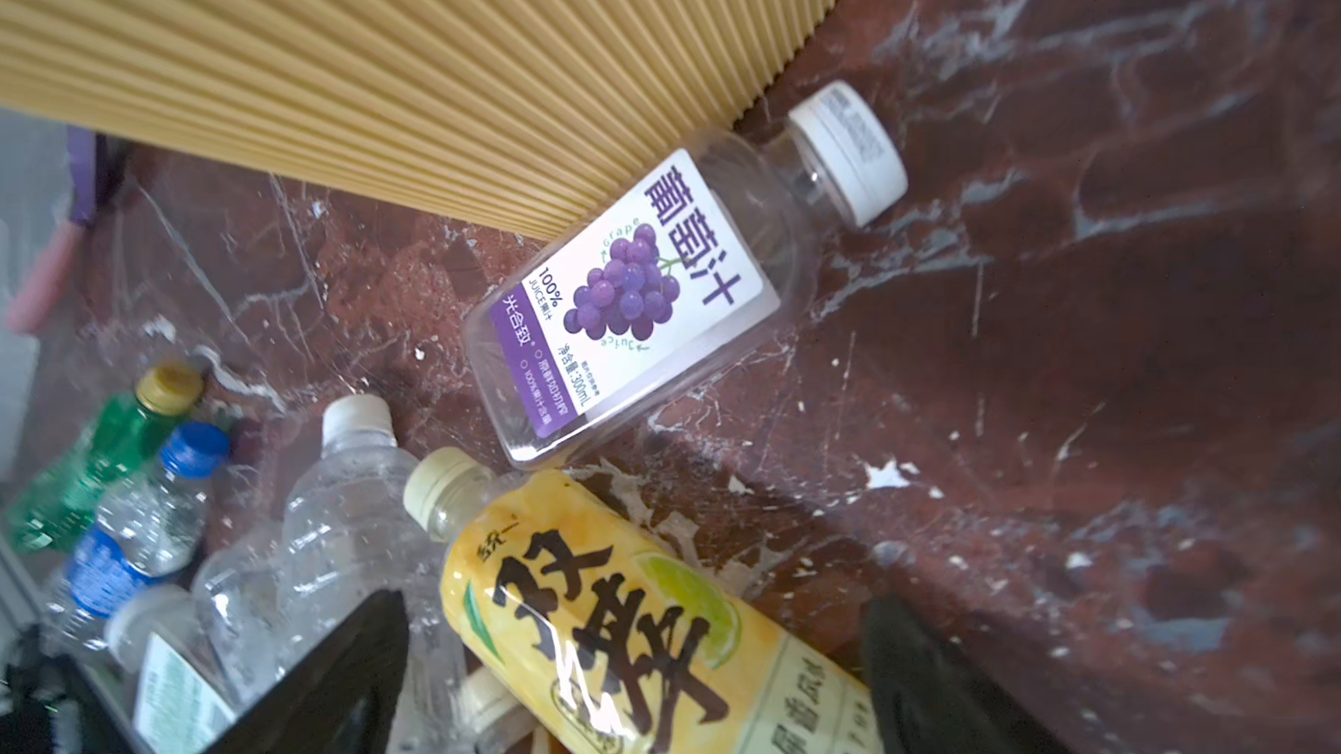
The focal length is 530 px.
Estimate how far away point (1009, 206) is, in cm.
16.5
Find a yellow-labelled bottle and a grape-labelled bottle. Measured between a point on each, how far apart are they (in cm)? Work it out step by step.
Yellow-labelled bottle: pixel (659, 675), depth ≈ 14.2 cm
Grape-labelled bottle: pixel (675, 280), depth ≈ 16.9 cm
Offset in the image plane ≈ 10.2 cm
Depth offset = 16.9 - 14.2 = 2.7 cm
Total distance = √(offset in the image plane² + depth offset²) = √(10.2² + 2.7²) = 10.6 cm
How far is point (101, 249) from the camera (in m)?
0.454
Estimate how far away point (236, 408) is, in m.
0.342
